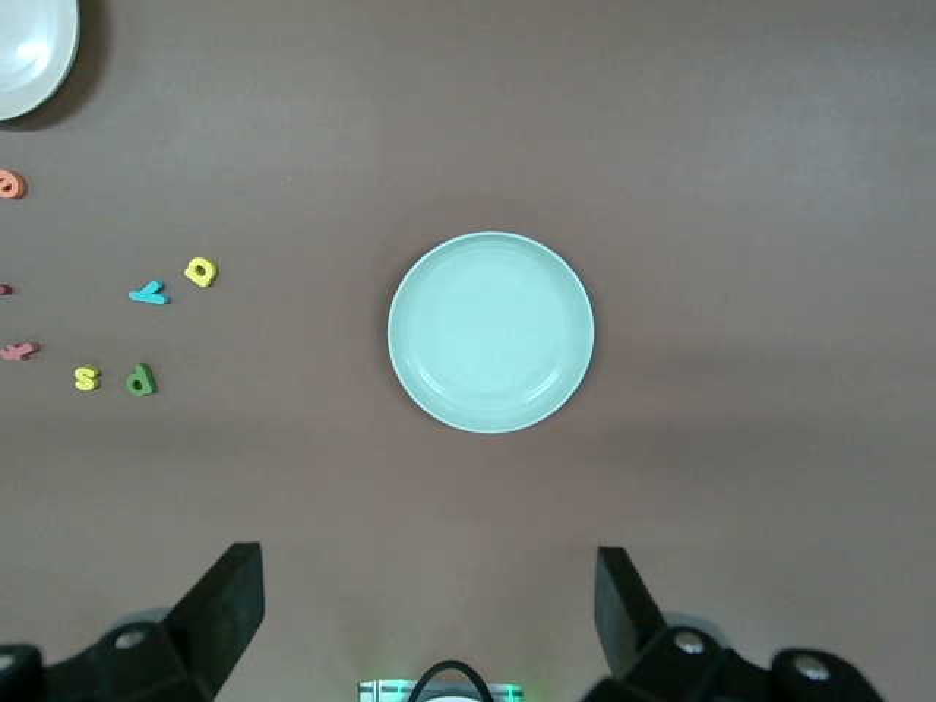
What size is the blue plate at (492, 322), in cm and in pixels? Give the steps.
True span ≈ 19.7 cm
Edges: (388, 331), (593, 331)
Apparent span = 593 - 388 = 205 px
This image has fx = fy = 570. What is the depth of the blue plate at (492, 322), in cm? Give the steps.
Depth = focal length * true span / apparent span = 570 * 19.7 / 205 = 54.8 cm
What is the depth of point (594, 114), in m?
0.519
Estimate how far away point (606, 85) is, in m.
0.513
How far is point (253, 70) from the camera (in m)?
0.512
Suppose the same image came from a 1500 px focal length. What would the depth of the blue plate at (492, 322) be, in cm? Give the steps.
Depth = focal length * true span / apparent span = 1500 * 19.7 / 205 = 144.1 cm
